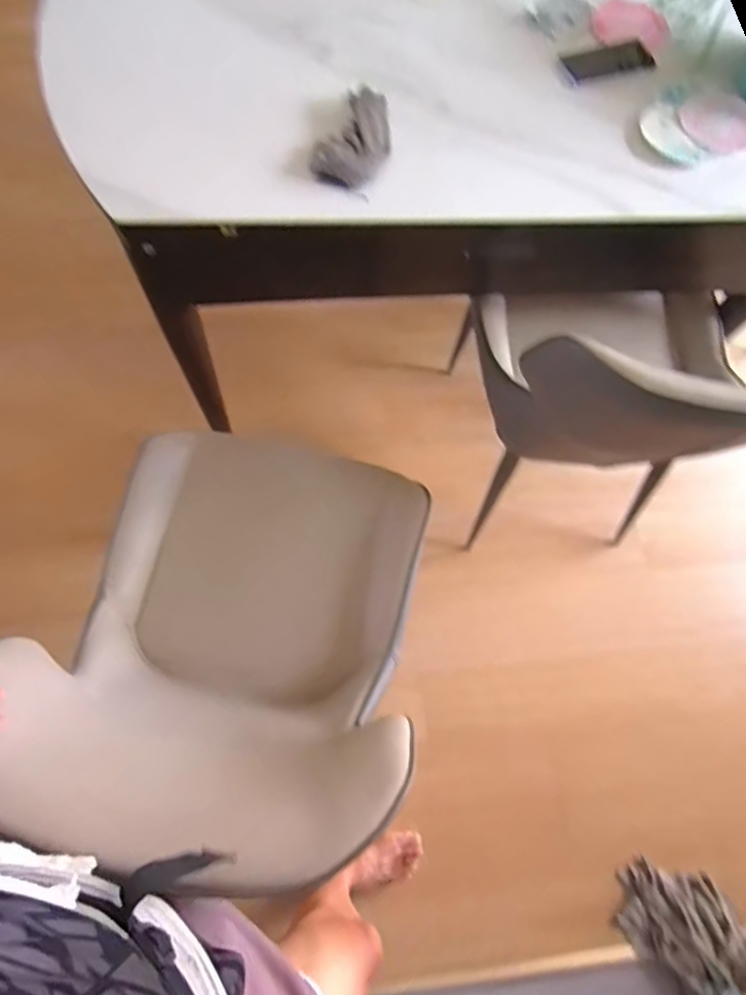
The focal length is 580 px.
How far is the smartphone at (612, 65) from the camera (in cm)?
92.3
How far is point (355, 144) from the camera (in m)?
0.806
